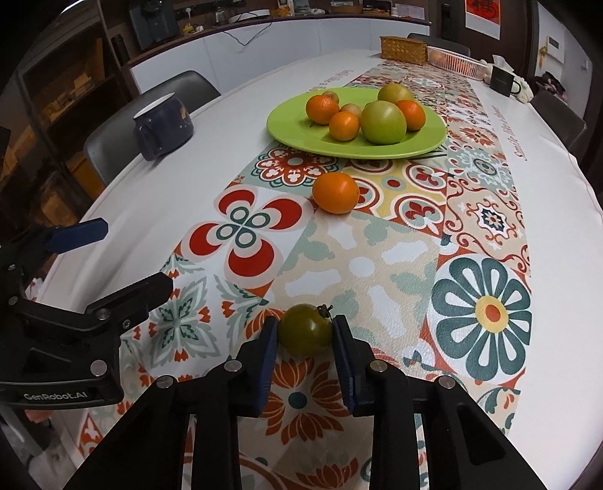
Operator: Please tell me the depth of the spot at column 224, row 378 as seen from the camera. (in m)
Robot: 0.066 m
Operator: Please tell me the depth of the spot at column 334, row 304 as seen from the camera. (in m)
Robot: 0.137 m
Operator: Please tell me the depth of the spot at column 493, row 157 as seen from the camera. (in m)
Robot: 0.200 m
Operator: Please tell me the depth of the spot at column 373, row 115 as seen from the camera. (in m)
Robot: 0.186 m
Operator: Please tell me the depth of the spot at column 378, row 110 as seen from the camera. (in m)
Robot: 0.183 m
